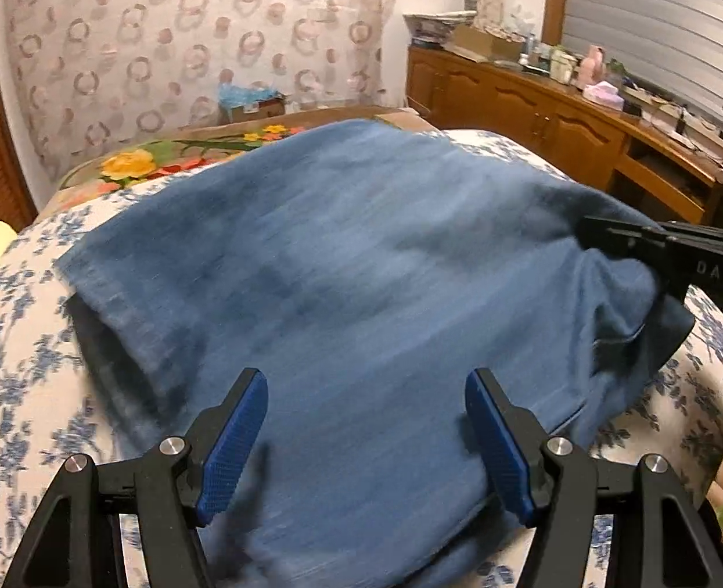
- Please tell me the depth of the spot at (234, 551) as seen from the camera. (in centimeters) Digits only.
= 9.5
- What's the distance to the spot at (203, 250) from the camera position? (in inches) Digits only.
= 6.0
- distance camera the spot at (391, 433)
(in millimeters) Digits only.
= 118
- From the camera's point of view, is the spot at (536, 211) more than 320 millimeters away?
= nope
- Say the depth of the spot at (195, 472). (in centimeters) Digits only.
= 6.6
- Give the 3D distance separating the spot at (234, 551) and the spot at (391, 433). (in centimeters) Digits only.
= 7.1
